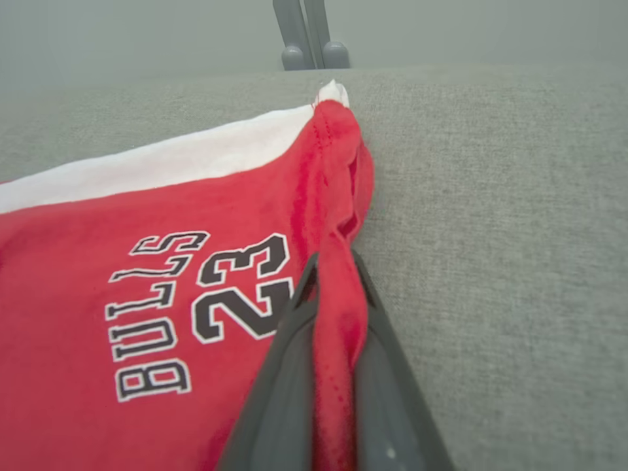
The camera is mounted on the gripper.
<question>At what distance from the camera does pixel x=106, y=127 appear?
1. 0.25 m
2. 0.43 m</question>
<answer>1</answer>
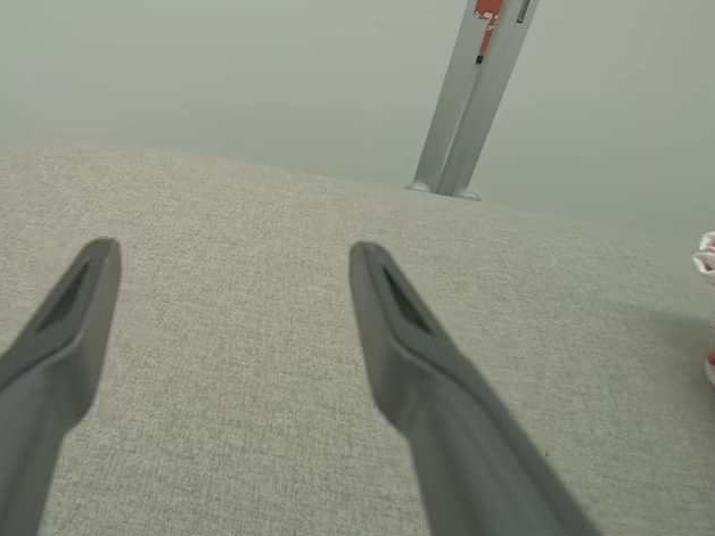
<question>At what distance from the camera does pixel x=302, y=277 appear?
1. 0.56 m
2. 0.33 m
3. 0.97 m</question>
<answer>2</answer>
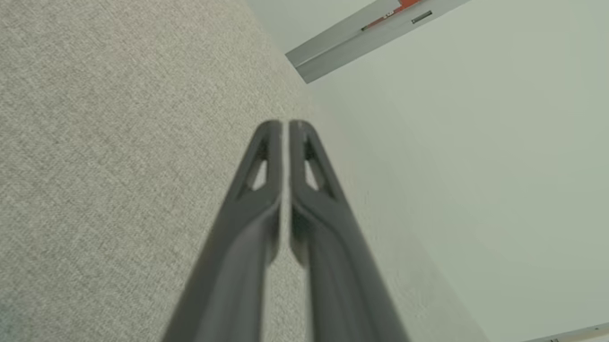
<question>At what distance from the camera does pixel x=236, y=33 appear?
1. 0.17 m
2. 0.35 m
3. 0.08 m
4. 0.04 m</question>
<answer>2</answer>
